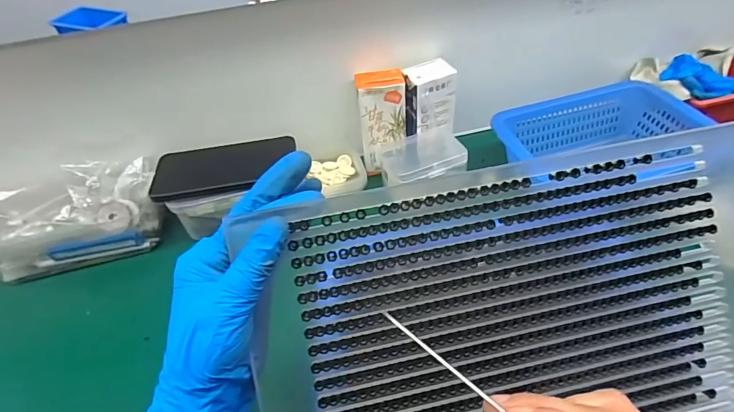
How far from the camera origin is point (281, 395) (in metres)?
0.293

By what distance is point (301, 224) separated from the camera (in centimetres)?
25.1

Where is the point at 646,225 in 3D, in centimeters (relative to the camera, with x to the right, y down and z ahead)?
(17.9, 1.3, 27.4)

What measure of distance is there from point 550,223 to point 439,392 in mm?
124

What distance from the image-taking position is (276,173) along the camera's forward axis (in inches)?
10.27

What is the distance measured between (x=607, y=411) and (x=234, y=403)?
0.648 ft

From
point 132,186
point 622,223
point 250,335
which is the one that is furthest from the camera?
point 132,186

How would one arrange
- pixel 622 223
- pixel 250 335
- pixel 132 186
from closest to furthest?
pixel 250 335 → pixel 622 223 → pixel 132 186

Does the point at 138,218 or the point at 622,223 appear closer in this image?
the point at 622,223

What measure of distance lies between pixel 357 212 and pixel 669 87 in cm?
52.8

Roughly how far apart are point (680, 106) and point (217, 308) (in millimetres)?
565

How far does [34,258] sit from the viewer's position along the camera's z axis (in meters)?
0.474

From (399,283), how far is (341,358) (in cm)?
5.5

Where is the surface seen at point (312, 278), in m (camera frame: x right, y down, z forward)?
(-0.032, 0.042, 0.254)

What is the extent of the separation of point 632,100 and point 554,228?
39.3 centimetres

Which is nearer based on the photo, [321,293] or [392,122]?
[321,293]

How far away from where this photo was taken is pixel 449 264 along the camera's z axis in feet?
0.859

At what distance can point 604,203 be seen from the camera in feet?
0.886

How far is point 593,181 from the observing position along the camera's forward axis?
268 millimetres

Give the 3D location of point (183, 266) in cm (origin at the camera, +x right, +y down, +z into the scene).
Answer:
(-10.6, 3.5, 25.2)

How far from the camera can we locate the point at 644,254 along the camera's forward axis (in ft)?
0.899

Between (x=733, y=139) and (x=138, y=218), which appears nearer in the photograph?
(x=733, y=139)

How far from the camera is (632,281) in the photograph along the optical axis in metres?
0.275
